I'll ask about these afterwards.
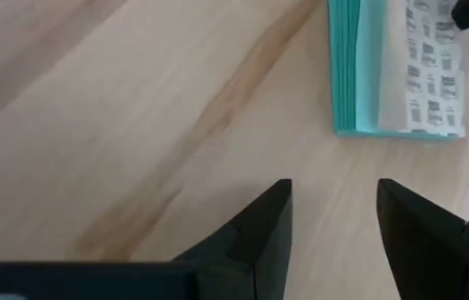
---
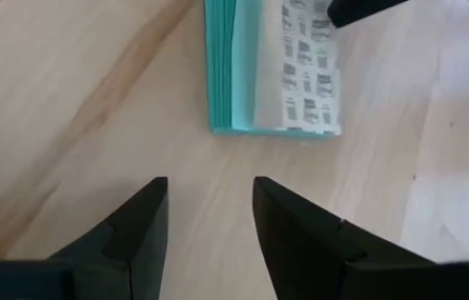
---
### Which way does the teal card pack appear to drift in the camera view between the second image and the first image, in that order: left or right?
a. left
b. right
b

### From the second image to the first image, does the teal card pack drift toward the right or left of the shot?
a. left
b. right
b

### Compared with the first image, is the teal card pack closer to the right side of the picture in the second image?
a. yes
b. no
b

